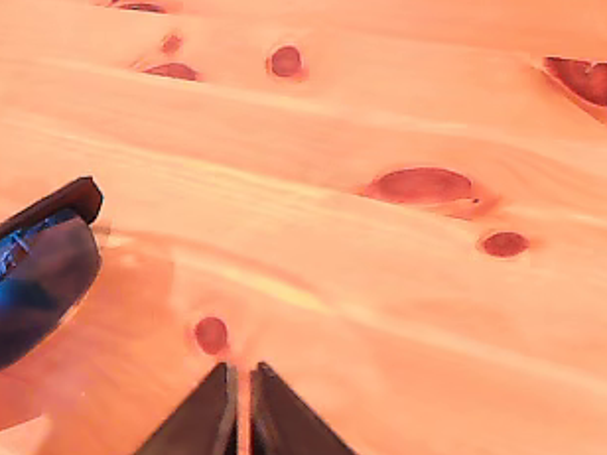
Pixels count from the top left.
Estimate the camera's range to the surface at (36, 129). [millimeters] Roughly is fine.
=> 416 mm
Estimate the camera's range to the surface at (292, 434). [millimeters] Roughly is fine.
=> 106 mm
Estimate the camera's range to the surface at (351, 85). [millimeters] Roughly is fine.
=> 384 mm
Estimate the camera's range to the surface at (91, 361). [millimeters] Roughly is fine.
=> 307 mm
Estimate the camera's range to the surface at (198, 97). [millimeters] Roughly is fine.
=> 404 mm
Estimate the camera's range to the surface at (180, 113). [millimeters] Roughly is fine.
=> 398 mm
